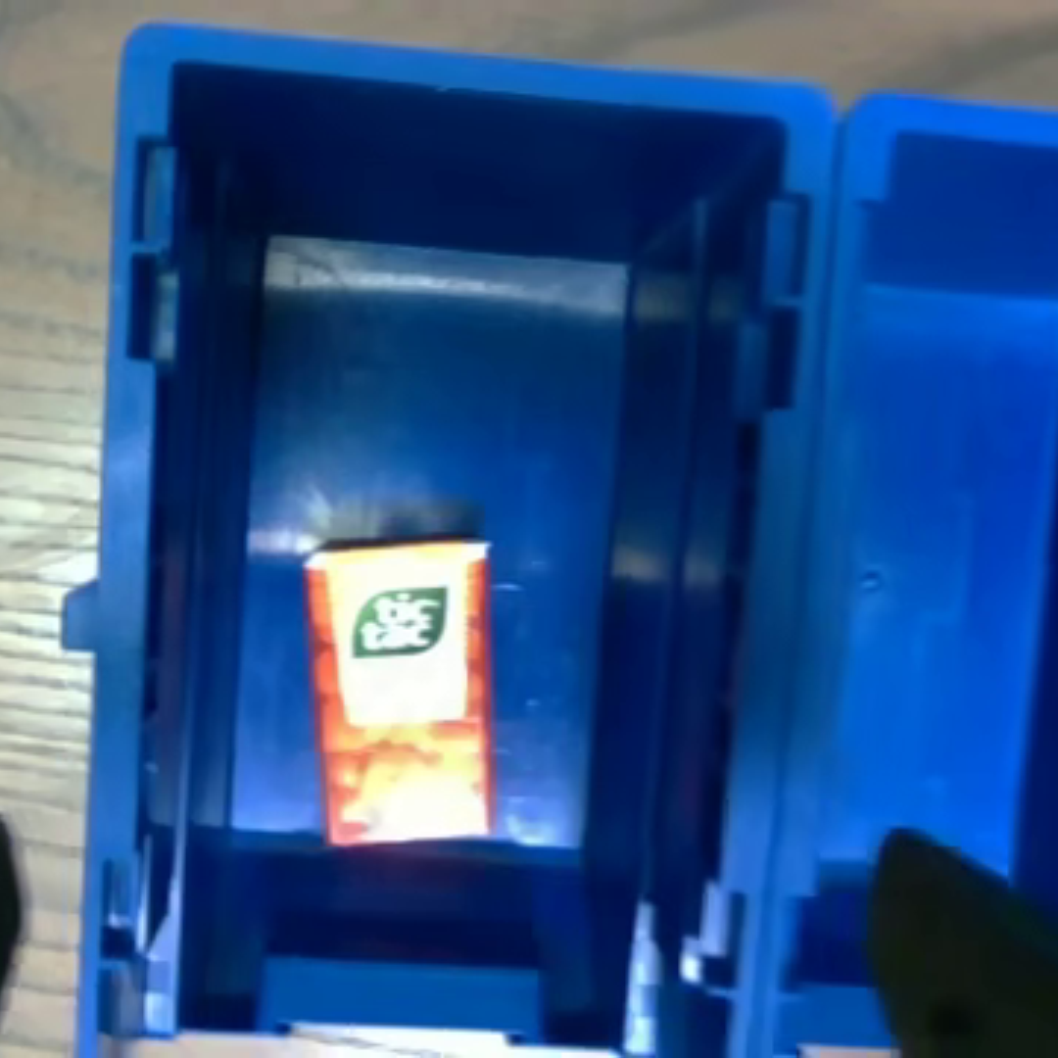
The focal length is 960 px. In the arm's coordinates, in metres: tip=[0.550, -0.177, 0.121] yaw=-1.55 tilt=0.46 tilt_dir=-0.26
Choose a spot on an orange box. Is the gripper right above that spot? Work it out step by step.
Orange box: pixel (395, 592)
Going straight down, the gripper lands at: (390, 697)
Gap right in the picture ≈ 0.001 m
Gap up in the picture ≈ 0.021 m
Picture right, in the arm's axes = (cos(yaw), sin(yaw)) = (cos(-1.55), sin(-1.55)) = (0.021, -1.000)
Picture up, in the arm's axes = (-sin(yaw), cos(yaw)) = (1.000, 0.021)
Move = gap right × picture right + gap up × picture up = 0.001 × (0.021, -1.000) + 0.021 × (1.000, 0.021) = (0.021, -0.001) m
Goal = tip + move = (0.550, -0.177) + (0.021, -0.001) = (0.571, -0.178) m
Length of the move = √(0.021² + (-0.001)²) = 0.021 m
Lined up (within 0.02 m)? 0.021 ≥ 0.02, so no
